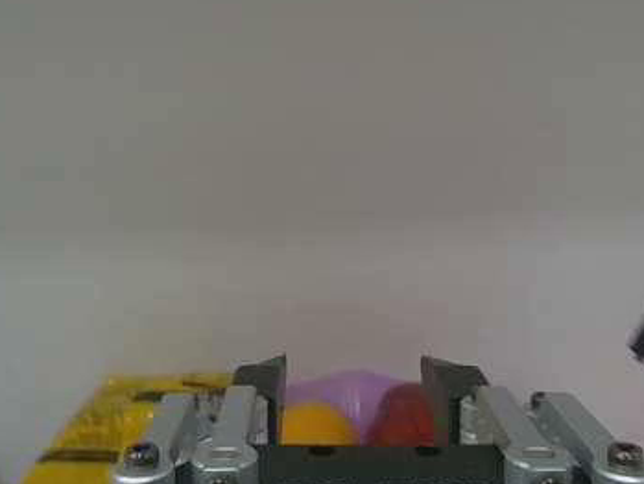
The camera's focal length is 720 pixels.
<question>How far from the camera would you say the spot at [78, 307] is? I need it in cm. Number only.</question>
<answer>43.9</answer>
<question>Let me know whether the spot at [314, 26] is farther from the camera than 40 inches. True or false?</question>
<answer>false</answer>
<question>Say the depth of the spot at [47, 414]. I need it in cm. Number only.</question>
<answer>45.4</answer>
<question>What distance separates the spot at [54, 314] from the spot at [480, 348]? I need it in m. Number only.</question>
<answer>0.266</answer>
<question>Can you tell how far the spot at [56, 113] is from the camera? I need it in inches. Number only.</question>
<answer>16.1</answer>
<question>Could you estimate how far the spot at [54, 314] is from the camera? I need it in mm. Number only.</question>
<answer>439</answer>
